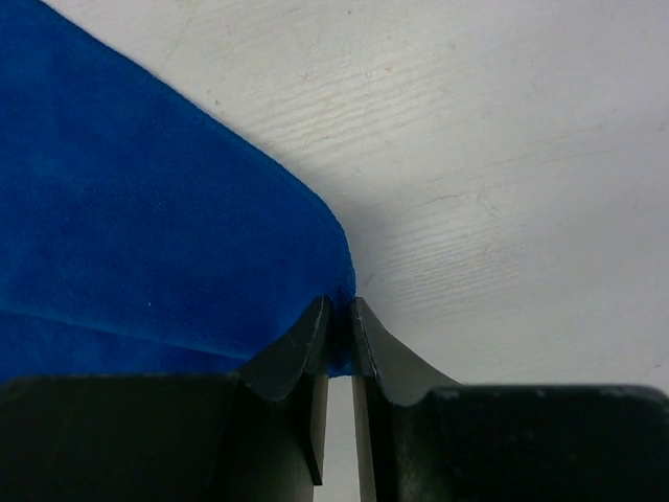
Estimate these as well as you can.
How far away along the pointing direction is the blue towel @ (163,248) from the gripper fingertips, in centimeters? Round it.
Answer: approximately 4 cm
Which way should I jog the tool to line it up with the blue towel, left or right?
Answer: left
